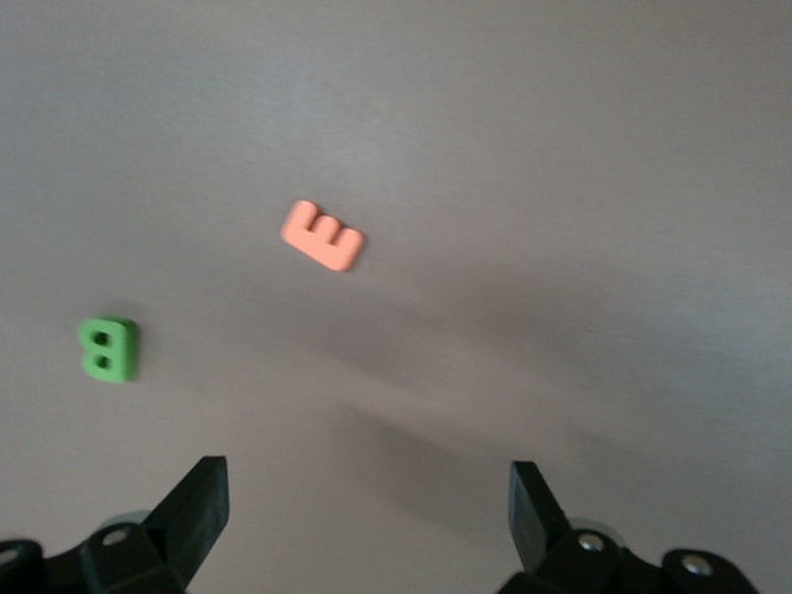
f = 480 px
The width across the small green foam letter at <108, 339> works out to 2.5 centimeters.
